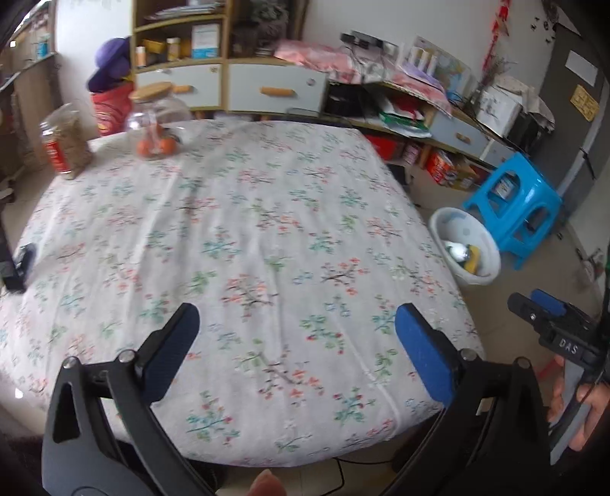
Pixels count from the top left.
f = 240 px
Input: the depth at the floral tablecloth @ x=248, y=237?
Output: Close to 29 cm.
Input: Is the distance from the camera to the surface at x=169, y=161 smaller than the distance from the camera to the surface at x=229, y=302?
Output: Nope.
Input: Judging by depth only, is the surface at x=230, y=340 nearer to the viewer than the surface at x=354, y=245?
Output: Yep.
